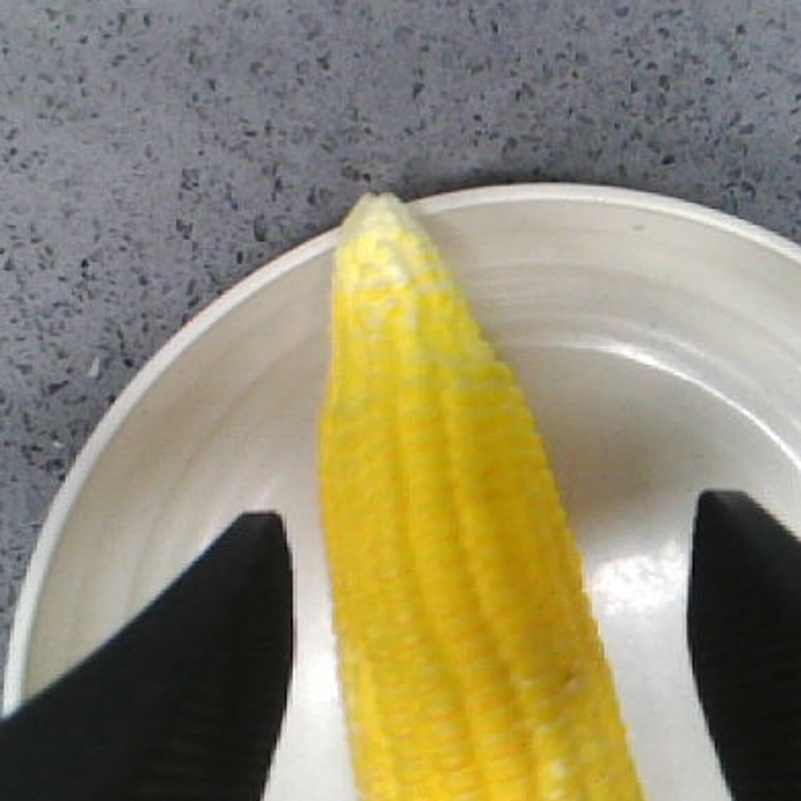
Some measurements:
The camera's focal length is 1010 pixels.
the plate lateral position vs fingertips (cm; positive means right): 4.2
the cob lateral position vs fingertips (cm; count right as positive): -0.1
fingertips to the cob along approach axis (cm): 1.4
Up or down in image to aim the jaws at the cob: down
